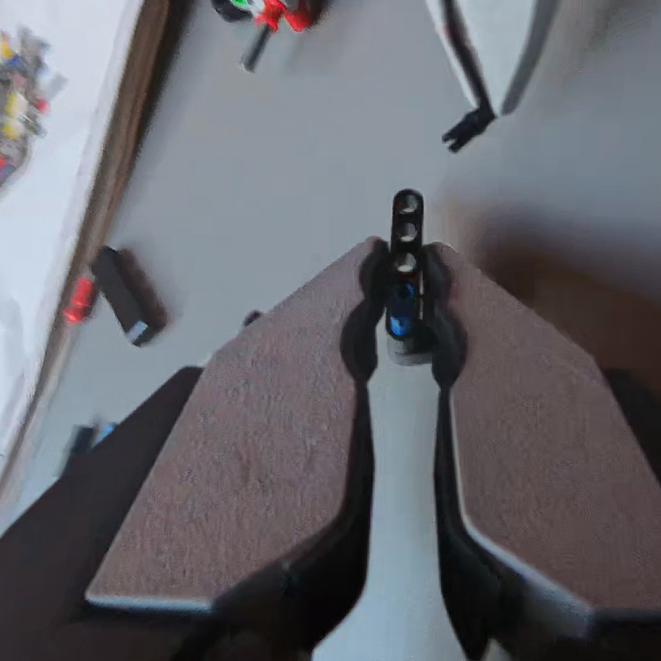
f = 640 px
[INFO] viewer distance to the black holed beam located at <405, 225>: 142 millimeters.
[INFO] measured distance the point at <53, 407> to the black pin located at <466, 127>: 159 millimeters.
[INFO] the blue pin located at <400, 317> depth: 139 millimeters.
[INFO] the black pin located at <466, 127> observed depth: 142 millimeters.
